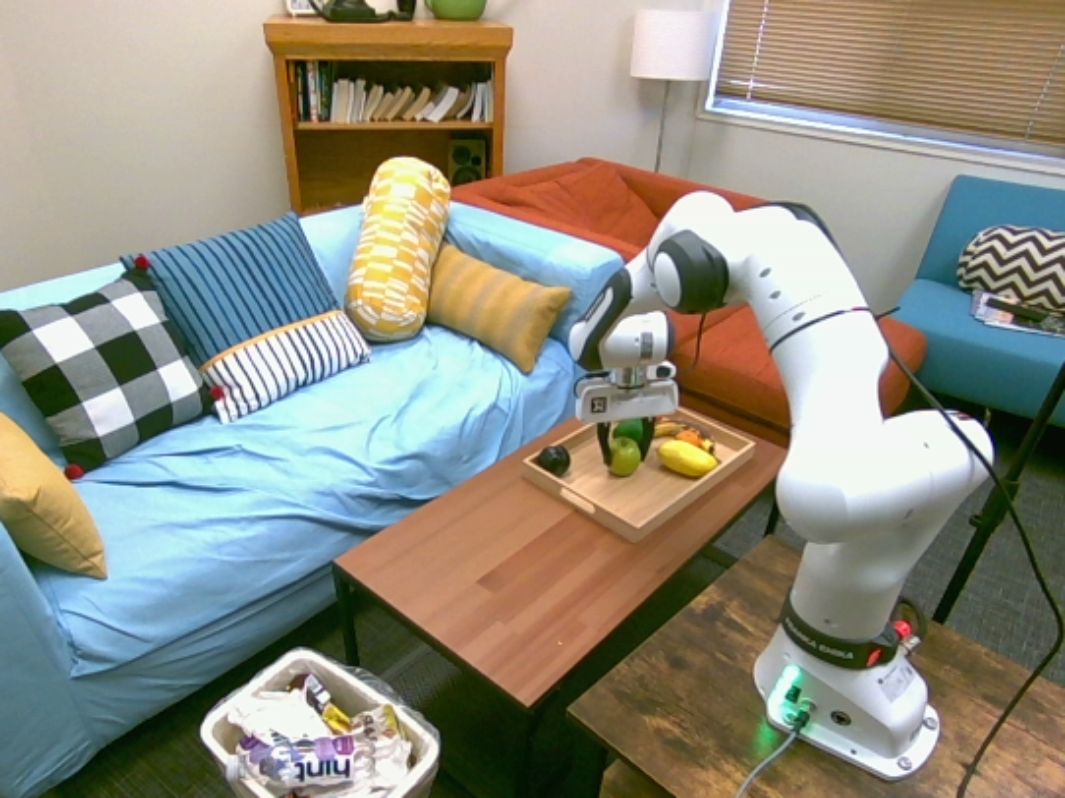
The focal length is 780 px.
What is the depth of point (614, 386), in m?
1.47
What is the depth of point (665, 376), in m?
1.46
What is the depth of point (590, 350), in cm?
130.7
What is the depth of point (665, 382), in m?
1.47
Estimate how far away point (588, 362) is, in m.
1.33
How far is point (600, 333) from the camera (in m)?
1.26
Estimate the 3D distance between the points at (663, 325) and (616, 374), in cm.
15.3
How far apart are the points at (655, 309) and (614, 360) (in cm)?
16.5
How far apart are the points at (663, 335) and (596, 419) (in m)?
0.23
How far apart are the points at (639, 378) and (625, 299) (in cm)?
29.0
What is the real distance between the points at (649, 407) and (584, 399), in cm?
13.2
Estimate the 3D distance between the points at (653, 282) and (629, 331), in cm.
18.3
